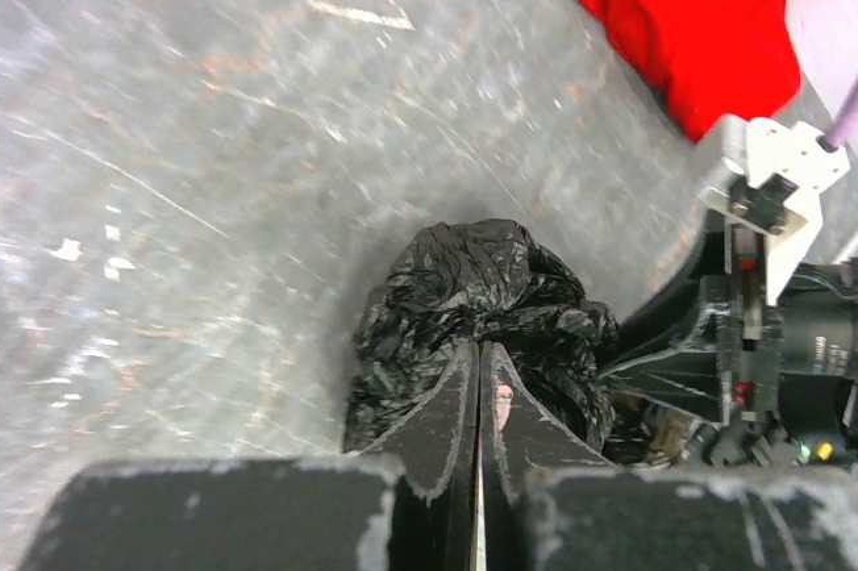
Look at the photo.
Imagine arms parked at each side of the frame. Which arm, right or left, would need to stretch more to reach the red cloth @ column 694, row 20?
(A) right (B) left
B
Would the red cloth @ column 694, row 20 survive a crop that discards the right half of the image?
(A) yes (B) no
B
